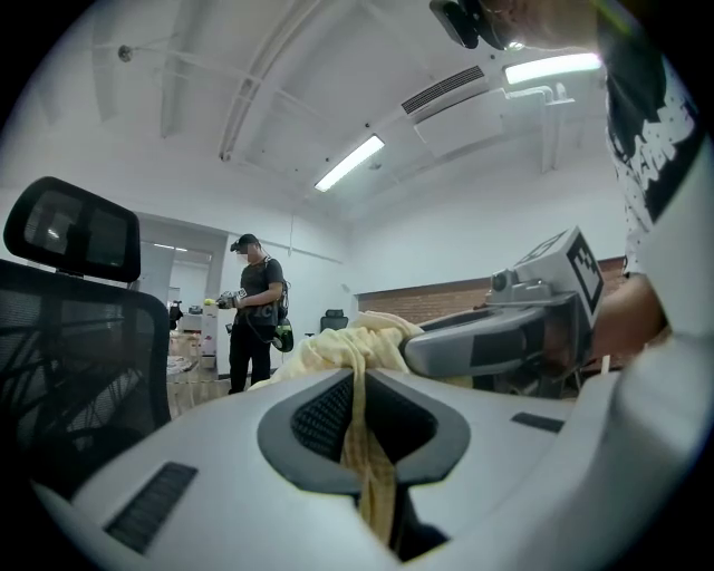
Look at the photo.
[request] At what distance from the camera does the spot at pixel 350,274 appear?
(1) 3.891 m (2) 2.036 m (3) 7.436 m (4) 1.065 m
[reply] (1) 3.891 m
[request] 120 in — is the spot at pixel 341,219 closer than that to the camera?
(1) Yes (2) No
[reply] (2) No
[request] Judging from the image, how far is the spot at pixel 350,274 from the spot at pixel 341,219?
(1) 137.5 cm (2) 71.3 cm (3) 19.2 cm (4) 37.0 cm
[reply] (1) 137.5 cm
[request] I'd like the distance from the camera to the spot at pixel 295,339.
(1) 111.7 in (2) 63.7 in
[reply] (1) 111.7 in
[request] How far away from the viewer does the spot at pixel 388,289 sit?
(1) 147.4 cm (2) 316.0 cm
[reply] (2) 316.0 cm
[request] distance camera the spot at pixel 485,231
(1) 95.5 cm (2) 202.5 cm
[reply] (2) 202.5 cm
